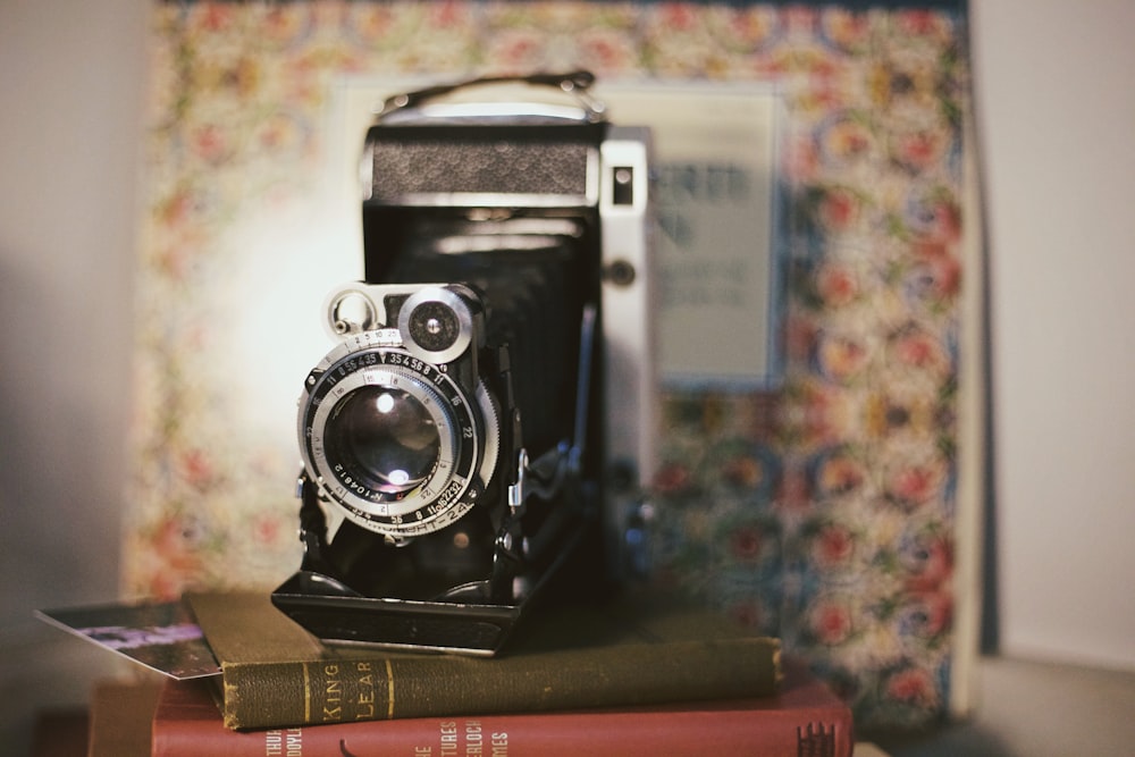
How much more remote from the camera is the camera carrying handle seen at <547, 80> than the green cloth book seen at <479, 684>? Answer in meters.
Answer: 0.112 m.
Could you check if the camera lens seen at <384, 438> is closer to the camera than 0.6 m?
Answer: Yes.
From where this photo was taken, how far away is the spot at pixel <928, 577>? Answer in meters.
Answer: 0.603 m.
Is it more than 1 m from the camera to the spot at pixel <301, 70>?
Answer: No.
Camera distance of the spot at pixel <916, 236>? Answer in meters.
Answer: 0.599 m.
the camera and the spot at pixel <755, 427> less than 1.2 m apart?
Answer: Yes.
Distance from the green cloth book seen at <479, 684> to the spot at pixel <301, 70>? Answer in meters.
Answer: 0.270 m.
